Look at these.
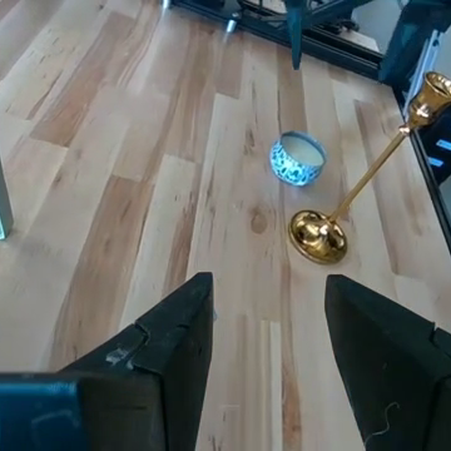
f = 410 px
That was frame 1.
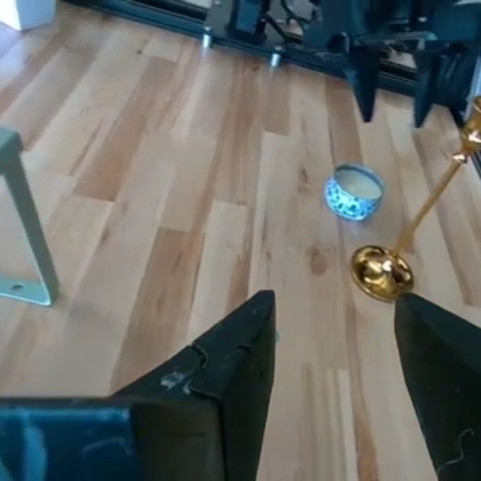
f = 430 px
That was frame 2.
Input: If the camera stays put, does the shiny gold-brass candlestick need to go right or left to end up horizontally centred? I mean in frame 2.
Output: Left
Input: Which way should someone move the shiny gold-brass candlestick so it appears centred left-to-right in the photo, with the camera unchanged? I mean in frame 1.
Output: Left
